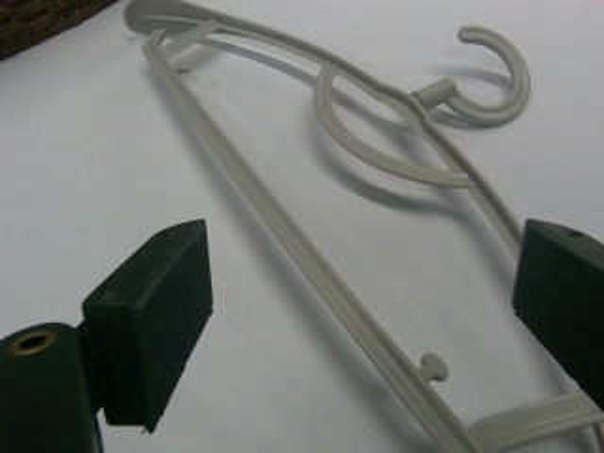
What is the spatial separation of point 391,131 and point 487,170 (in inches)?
2.35

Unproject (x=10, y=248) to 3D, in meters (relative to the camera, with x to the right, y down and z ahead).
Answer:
(-0.151, 0.011, 0.218)

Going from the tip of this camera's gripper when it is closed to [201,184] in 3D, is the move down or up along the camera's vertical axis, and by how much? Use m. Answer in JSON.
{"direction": "up", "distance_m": 0.032}

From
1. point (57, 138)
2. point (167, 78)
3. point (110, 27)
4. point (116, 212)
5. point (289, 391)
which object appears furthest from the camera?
point (110, 27)

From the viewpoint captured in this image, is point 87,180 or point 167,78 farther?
point 167,78

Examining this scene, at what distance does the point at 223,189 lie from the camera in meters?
0.229

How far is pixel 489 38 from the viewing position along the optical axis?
0.275 metres

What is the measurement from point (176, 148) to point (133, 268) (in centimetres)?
18.7

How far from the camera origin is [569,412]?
145 millimetres

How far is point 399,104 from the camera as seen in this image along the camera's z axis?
24.3 centimetres

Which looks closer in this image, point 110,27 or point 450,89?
point 450,89

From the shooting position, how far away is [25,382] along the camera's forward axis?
5.7 cm

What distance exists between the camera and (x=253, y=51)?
0.981 ft

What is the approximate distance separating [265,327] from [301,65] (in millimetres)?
189

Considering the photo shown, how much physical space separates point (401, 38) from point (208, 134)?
15.8cm

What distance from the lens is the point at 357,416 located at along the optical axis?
159 millimetres

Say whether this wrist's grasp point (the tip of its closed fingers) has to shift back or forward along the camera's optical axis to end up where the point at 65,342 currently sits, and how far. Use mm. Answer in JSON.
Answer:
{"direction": "back", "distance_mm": 46}

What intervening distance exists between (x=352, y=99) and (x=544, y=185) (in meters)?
0.125

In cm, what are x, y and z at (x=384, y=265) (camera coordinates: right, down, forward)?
(3.9, 1.8, 19.4)

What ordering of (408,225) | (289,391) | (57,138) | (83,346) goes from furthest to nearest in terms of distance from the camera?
(57,138), (408,225), (289,391), (83,346)

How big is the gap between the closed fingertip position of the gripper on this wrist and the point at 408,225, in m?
0.102

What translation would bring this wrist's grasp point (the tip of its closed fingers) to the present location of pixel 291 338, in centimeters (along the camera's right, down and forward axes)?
(-1.9, 4.0, 6.7)

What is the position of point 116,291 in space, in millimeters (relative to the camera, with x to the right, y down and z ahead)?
(-31, 11, 70)

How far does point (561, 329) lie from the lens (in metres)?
0.082

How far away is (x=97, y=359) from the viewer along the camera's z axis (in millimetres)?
67

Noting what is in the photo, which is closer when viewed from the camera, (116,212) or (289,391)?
(289,391)
